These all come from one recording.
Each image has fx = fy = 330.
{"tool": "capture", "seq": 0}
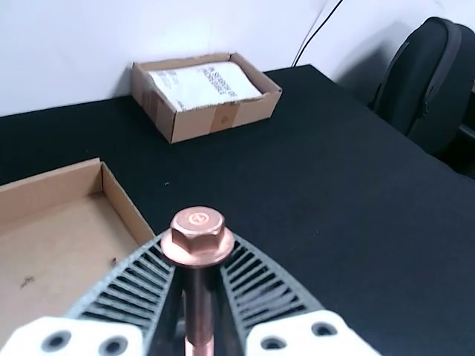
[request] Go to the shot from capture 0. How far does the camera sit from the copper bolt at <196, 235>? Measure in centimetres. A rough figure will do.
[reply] The depth is 10 cm.
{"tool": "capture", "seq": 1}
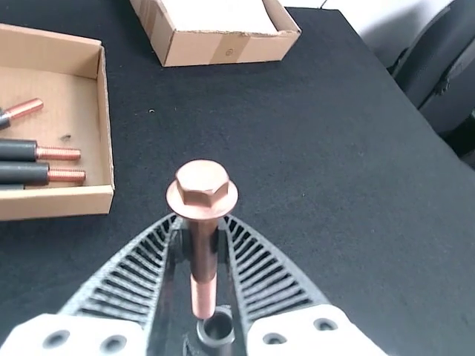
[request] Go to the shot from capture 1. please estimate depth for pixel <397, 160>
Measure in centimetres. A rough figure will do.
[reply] About 43 cm.
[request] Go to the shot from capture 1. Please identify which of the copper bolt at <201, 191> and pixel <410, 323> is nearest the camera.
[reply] The copper bolt at <201, 191>, I think.
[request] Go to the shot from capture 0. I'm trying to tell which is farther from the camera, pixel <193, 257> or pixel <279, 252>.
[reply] Pixel <279, 252> is the farther one.
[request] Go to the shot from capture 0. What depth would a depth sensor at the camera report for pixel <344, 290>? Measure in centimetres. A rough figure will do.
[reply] It's roughly 38 cm from the lens.
